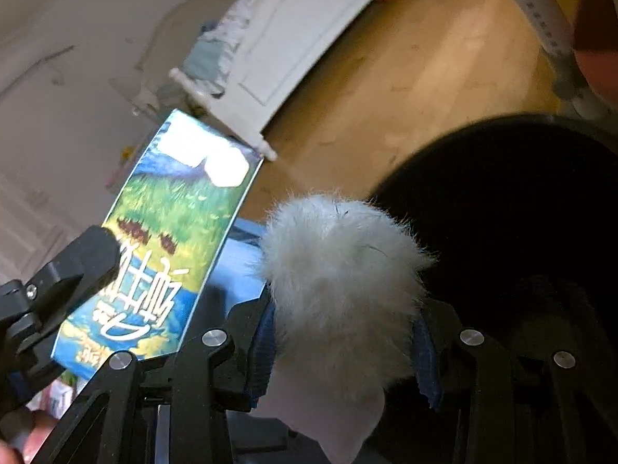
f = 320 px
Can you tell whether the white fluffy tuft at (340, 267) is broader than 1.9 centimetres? Yes.
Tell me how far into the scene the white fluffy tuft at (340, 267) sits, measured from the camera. 9.5 centimetres.
